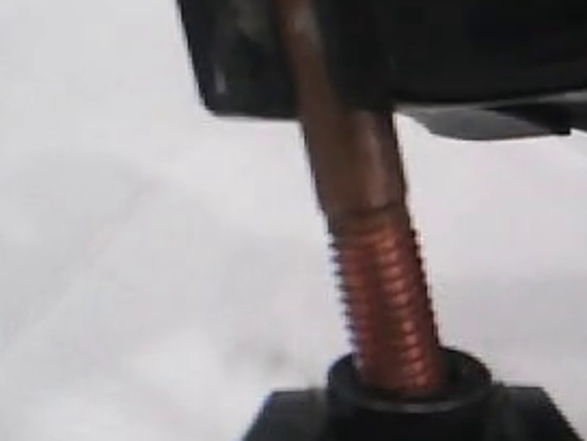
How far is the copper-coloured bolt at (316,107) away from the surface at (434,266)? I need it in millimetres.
488 millimetres

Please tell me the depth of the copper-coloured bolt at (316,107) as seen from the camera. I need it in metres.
0.105 metres

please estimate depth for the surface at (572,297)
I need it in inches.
24.0 inches

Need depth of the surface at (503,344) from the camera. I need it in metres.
0.554 metres

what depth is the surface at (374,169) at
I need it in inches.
4.1 inches

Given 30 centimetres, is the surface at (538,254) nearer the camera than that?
No

